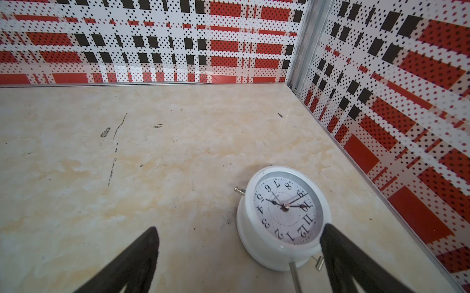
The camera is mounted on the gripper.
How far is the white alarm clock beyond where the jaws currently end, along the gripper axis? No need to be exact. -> about 5 cm
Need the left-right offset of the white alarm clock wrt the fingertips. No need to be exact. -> 4 cm right
